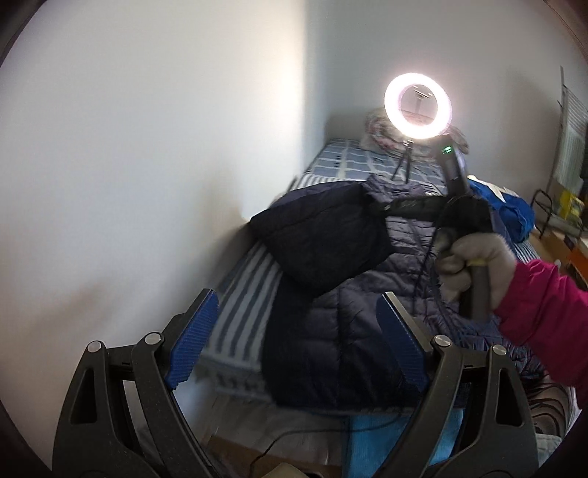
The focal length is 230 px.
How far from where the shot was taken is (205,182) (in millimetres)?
332

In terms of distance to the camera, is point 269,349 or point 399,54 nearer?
point 269,349

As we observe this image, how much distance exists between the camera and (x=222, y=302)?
1.186ft

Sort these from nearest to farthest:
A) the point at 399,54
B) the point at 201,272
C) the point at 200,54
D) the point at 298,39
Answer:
the point at 200,54 → the point at 201,272 → the point at 298,39 → the point at 399,54

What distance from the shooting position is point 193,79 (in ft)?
0.759

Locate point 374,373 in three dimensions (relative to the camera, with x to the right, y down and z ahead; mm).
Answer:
(106, 186, 247)

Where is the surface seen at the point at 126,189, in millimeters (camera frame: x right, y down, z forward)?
(-176, -47, 188)

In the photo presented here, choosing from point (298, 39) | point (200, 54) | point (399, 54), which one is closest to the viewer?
point (200, 54)

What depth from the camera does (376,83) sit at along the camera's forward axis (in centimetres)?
141.0

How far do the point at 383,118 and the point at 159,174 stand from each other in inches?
53.29

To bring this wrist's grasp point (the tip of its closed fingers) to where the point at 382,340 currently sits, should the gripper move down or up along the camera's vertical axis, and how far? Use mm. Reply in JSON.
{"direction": "down", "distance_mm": 113}

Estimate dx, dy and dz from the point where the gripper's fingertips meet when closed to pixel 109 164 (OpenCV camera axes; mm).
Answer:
(-178, -102, 26)

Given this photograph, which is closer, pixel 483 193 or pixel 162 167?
pixel 162 167

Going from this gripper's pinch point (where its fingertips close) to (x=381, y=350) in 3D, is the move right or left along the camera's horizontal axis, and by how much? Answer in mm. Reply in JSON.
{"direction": "right", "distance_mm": 119}

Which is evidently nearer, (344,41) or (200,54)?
(200,54)

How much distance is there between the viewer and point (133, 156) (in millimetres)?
185

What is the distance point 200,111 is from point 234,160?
13.8 cm

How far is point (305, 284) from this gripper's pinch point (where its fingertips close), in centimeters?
23.6

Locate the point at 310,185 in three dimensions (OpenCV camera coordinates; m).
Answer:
(0.056, -0.170, 0.776)

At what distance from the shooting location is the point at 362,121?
1.619 meters

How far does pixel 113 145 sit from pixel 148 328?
0.232 metres

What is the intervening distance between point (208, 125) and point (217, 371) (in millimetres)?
378

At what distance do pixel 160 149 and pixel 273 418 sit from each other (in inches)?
23.74

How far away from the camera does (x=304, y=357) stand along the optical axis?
0.904 ft

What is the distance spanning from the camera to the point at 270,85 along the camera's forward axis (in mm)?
465

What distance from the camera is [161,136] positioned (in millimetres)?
218

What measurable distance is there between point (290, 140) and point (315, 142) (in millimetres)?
477
